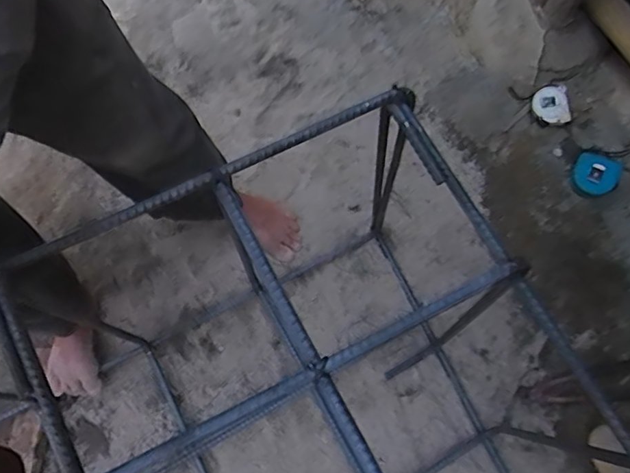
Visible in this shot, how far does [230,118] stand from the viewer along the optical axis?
1092 mm

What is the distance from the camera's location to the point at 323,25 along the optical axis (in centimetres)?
110.8

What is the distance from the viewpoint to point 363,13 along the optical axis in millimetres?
1099

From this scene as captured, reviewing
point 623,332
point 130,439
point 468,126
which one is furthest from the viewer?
point 468,126

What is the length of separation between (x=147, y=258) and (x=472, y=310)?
24.56 inches

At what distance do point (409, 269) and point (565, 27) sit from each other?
534mm

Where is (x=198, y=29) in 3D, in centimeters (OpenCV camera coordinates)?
(-25.4, -45.2, 111.4)

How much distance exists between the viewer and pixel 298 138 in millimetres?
539

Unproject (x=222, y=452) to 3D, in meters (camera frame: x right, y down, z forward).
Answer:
(-0.158, 0.371, 0.874)

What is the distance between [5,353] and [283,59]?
84.4cm

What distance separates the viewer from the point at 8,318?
1.532ft

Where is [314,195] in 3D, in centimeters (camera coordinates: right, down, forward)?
(0.0, -8.3, 102.8)

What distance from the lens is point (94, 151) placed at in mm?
578

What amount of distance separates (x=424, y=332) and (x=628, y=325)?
13.23 inches

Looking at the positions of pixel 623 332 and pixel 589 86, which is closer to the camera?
pixel 623 332

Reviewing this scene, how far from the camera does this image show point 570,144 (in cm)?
89.3

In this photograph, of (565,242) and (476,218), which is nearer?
(476,218)

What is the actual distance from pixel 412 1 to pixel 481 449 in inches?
35.66

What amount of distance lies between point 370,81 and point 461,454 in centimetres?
75.3

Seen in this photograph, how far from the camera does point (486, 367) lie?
34.75 inches

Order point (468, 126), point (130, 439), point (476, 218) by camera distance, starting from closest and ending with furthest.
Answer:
point (476, 218), point (130, 439), point (468, 126)

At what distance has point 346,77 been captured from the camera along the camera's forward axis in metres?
1.093

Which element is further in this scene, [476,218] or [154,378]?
[154,378]
